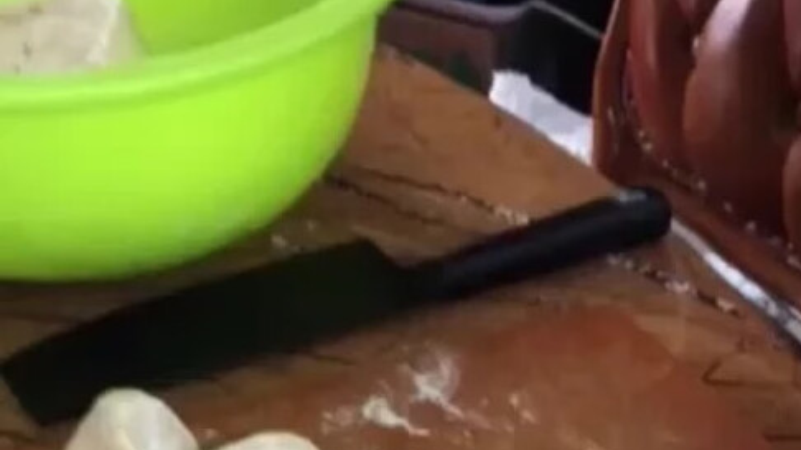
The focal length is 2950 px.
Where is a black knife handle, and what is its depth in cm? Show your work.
Pixel: (548, 244)
Opposite edges: (404, 279), (669, 208)
Span in the image = √((669 − 404)² + (279 − 208)²) = 274 px
Real span ≈ 9.9 cm
Depth = focal length × real span / span in the image = 2950 × 9.9 / 274 = 106.6 cm
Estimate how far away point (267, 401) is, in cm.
101.3
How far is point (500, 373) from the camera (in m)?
1.031
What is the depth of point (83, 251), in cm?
102.6
